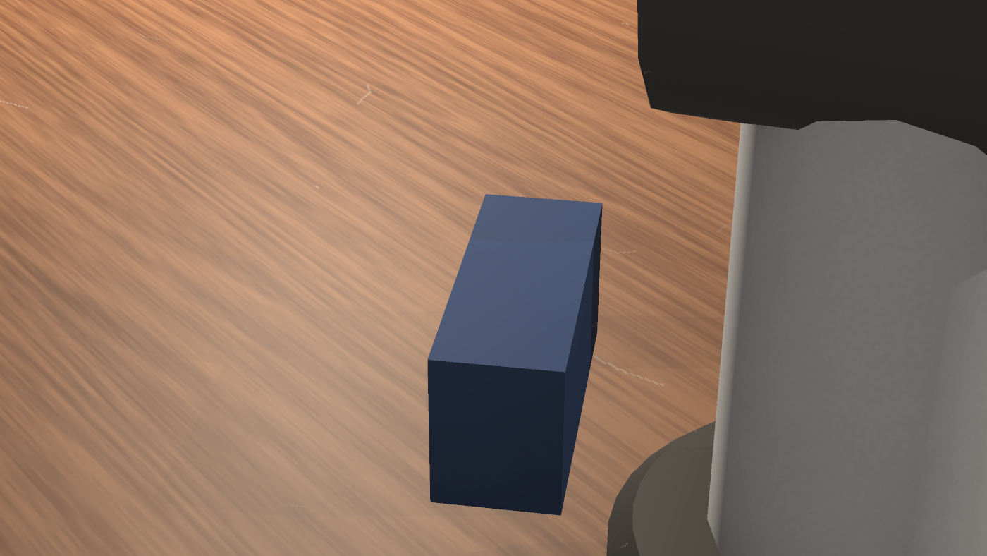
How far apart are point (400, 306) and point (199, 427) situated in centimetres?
6.4

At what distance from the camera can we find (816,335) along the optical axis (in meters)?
0.238

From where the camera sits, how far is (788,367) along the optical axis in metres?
0.243

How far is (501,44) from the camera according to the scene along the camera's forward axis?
0.545 meters

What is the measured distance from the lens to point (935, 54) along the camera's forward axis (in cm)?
20.5

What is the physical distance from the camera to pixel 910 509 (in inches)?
9.74

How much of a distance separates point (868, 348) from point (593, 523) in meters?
0.113

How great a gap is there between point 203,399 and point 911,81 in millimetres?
206

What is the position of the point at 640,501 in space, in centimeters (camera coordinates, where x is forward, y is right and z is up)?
(28.5, 2.5, -3.8)

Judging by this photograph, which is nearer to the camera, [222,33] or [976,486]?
[976,486]

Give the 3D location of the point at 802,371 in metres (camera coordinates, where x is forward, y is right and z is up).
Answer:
(0.242, 0.044, -0.013)

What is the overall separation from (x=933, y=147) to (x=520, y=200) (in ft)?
0.555

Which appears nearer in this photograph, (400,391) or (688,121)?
(400,391)

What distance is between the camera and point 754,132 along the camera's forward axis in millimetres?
237

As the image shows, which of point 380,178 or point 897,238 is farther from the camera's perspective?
point 380,178

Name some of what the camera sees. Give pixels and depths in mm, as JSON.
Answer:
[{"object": "block", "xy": [515, 355], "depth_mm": 325}]

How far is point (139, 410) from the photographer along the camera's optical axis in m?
0.368

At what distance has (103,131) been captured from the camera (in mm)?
488
